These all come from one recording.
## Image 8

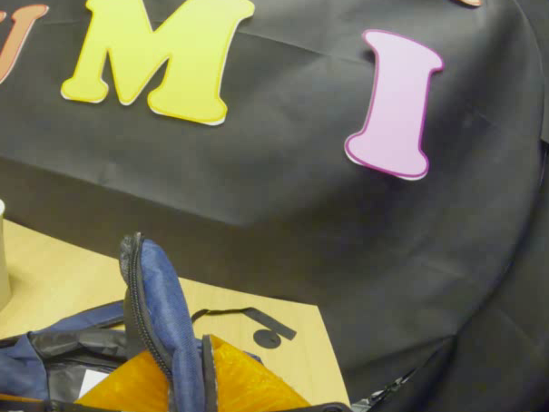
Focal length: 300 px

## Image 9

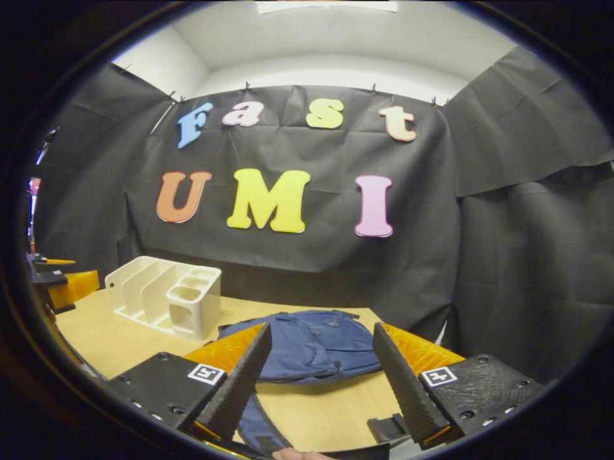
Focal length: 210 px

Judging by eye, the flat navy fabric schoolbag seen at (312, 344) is 13.1 inches from the camera.
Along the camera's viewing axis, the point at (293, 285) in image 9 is 33.4 inches out.
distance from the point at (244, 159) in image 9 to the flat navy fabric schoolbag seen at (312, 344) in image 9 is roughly 36.4 inches
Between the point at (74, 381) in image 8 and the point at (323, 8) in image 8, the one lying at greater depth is the point at (323, 8) in image 8.
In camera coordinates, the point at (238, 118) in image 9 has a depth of 37.1 inches.
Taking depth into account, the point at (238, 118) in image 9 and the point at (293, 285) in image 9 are 40.9 inches apart.
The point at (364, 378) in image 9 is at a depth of 12.3 inches.
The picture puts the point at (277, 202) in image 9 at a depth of 35.1 inches.
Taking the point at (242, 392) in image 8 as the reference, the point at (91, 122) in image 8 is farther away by 14.9 inches.
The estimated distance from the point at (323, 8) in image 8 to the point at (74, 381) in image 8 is 31.8 inches.
